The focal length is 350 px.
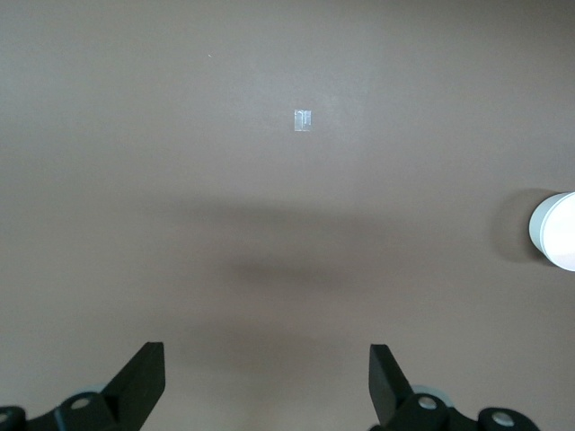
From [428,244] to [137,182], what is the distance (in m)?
0.467

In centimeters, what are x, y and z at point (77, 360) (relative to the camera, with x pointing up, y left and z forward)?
(-24.9, 37.4, 60.7)

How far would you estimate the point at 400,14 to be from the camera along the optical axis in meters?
0.481

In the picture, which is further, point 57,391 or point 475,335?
point 57,391

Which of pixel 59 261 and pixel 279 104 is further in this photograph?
pixel 59 261

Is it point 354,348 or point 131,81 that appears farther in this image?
point 354,348

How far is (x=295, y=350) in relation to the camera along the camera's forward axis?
595 mm

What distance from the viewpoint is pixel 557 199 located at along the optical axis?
0.513 metres

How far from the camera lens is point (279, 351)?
0.596 meters

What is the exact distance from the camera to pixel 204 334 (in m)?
0.591

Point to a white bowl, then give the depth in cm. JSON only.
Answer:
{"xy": [556, 231], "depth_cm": 51.1}

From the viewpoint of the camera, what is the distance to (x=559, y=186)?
20.82 inches

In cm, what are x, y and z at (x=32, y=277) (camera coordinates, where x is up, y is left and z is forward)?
(-9.8, 43.0, 57.6)

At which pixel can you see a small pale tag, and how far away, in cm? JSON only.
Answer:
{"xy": [305, 119], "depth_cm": 51.4}

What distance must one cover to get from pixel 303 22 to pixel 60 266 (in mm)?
539

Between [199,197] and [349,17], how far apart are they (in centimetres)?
33.9

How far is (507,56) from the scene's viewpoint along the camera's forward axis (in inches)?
19.30

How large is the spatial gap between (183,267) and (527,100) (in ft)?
1.906

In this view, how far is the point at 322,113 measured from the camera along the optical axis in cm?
51.2
